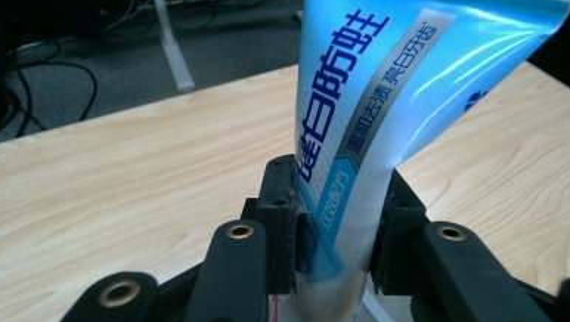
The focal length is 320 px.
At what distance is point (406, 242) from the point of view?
78mm

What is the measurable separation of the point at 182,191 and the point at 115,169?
0.070m

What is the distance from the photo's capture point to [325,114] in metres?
0.075

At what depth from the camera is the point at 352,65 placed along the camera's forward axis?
69 millimetres

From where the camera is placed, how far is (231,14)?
1.768 m

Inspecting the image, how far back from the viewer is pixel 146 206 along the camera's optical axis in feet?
0.933

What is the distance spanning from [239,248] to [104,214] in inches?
10.11

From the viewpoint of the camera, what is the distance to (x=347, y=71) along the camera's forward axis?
70mm

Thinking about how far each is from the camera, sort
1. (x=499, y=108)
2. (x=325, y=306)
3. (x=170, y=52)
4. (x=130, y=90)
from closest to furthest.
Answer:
1. (x=325, y=306)
2. (x=499, y=108)
3. (x=130, y=90)
4. (x=170, y=52)

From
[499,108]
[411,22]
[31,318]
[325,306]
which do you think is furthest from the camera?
[499,108]

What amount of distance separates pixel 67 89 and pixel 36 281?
4.393 ft

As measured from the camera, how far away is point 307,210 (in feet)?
0.275

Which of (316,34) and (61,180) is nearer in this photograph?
(316,34)

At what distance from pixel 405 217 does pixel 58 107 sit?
150.1 cm

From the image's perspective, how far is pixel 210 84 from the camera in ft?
4.531

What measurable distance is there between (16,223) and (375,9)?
32.4 cm

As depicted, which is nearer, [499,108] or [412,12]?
[412,12]

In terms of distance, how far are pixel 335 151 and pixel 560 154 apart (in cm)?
40.3

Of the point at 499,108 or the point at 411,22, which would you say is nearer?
the point at 411,22

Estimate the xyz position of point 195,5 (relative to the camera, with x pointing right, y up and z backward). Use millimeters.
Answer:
(-497, 869, -1805)

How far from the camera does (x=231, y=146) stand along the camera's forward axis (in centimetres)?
33.2

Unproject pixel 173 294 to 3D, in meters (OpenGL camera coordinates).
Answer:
(-0.022, -0.027, -0.065)

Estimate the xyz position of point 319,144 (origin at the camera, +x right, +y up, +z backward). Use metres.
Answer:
(0.008, 0.004, -0.078)
